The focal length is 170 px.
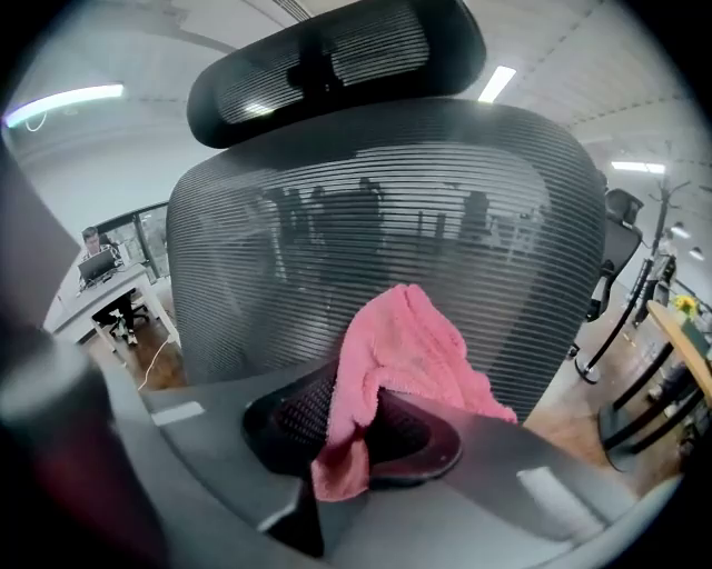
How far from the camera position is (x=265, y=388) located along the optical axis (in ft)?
0.190

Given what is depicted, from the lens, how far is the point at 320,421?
7.7cm

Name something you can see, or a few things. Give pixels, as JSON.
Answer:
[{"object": "pink cloth", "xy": [405, 349]}, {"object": "headrest", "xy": [333, 61]}, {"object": "mesh backrest", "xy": [378, 211]}]

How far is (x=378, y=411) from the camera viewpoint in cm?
7.9

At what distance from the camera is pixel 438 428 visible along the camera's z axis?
47 millimetres

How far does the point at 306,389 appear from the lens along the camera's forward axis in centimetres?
6.6

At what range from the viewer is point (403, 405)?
6.5 centimetres
